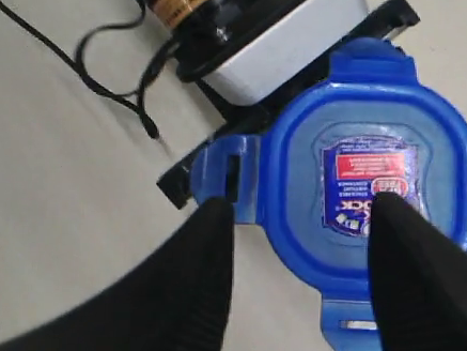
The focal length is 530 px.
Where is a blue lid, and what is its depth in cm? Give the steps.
Position in the image: (368, 132)
Opposite edges: (284, 262), (451, 105)
Size in the image = √((451 − 284)² + (262 − 105)²) = 229 px
True size ≈ 8.9 cm
Distance = focal length × true size ÷ size in the image = 530 × 8.9 ÷ 229 = 20.6 cm
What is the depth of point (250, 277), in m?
0.359
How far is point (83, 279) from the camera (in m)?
0.357
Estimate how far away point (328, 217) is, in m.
0.203
